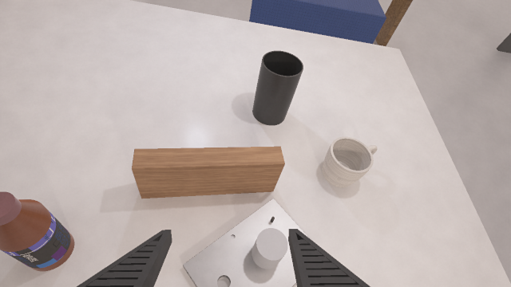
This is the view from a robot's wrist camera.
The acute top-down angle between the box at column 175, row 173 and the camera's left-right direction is 8°.
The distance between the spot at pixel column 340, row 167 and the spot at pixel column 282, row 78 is 17.6 centimeters.
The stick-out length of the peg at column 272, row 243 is 4.1 centimeters.
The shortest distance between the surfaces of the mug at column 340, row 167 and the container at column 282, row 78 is 11.2 centimeters.
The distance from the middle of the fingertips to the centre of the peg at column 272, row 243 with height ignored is 10.8 centimeters.
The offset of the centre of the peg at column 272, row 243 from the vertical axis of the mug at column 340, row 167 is 20.9 centimeters.
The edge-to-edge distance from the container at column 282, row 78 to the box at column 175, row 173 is 11.8 centimeters.
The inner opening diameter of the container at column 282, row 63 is 7.0 centimeters.
